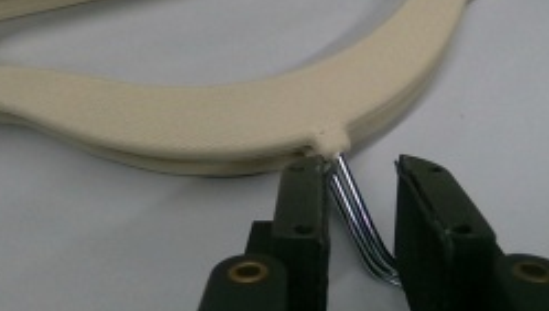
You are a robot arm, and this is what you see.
The segment joining the metal hook at [367, 230] and point [122, 309] has a length of 57 mm.
The camera is separated from point [214, 5] by 142 mm.
Between point [300, 20] and point [221, 126], the one lying at greater depth is point [300, 20].
Relative to the camera, the metal hook at [367, 230] sits at a depth of 108 mm.
